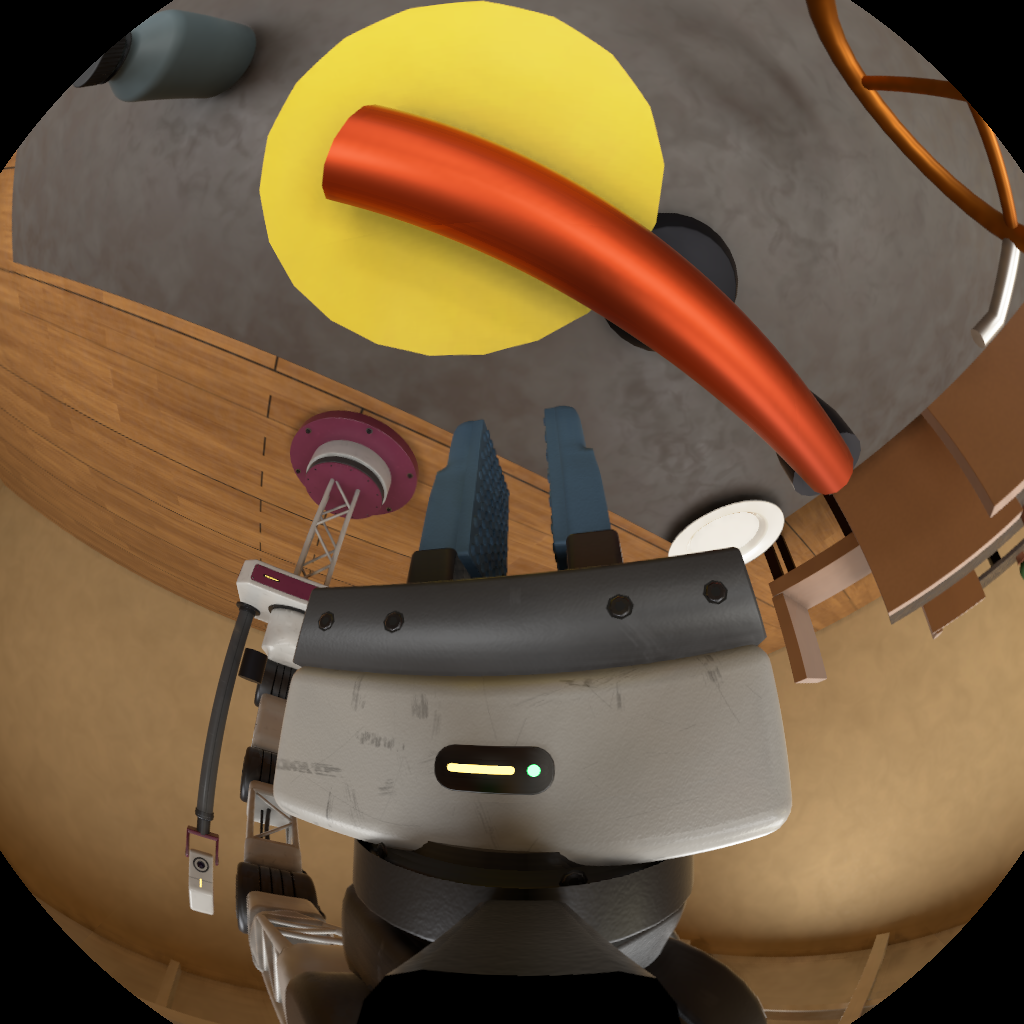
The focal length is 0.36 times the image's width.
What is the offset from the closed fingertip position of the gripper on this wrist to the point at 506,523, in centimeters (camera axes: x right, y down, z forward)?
(-0.6, 2.4, 0.3)

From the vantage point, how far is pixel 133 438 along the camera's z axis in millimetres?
1221

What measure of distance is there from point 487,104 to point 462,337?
0.207ft

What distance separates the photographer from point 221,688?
29.83 inches

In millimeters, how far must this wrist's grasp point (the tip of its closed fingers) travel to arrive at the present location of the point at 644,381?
254

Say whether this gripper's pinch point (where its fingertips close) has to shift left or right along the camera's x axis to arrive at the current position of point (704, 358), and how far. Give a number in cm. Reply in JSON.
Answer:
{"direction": "right", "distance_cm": 4.0}

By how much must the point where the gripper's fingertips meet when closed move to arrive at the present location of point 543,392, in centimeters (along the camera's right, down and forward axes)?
(2.6, -9.4, 21.2)

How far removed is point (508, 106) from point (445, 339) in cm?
6.5

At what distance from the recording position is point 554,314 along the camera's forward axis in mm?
87

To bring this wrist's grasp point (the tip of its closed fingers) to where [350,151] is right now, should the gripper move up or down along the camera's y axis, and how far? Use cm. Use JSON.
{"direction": "up", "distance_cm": 4.4}

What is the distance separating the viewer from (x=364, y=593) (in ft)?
0.24

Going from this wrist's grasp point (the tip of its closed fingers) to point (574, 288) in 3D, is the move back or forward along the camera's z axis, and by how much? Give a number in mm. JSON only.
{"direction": "back", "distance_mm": 65}

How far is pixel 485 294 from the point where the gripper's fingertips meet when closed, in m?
0.06

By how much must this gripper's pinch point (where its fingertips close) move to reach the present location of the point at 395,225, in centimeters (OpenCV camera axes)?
(-3.2, -4.9, -6.3)

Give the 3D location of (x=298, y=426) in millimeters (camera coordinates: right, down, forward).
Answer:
(-840, -337, 1264)

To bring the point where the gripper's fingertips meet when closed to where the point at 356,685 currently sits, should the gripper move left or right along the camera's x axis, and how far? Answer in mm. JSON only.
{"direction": "left", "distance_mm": 34}

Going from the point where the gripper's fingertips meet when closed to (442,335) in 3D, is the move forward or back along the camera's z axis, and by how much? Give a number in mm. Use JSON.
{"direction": "back", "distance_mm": 38}

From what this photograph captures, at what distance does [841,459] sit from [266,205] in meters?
0.19

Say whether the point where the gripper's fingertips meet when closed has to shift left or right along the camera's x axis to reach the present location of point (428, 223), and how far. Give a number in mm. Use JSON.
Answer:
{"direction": "left", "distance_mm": 21}

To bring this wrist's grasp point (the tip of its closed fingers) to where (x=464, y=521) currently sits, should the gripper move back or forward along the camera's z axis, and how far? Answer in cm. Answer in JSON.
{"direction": "back", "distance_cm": 3.9}
